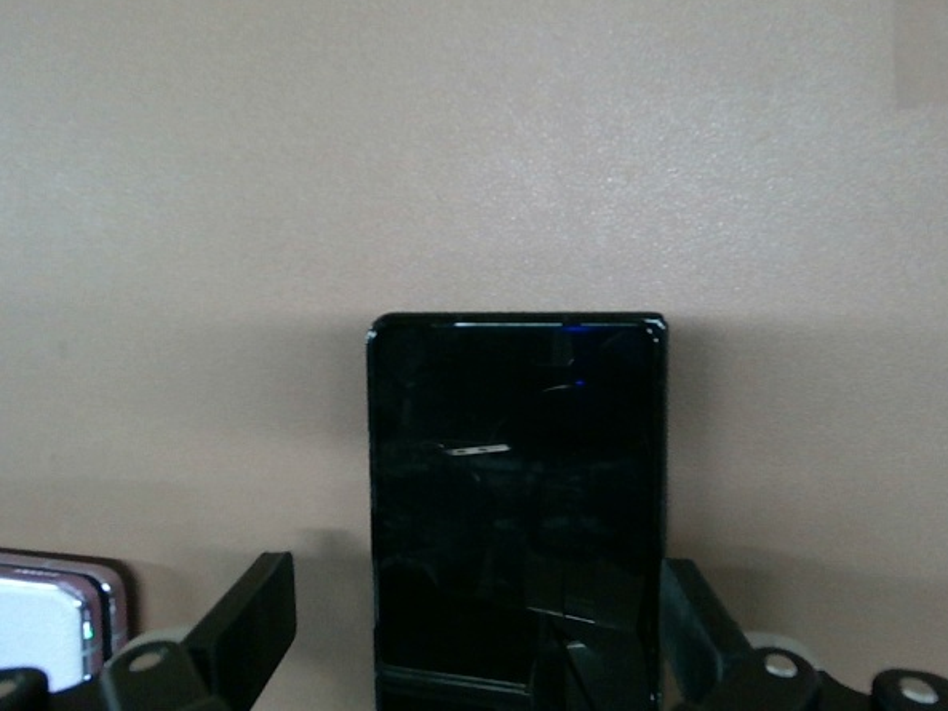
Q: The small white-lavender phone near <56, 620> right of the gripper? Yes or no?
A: no
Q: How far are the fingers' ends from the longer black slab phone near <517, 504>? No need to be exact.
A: 4 cm
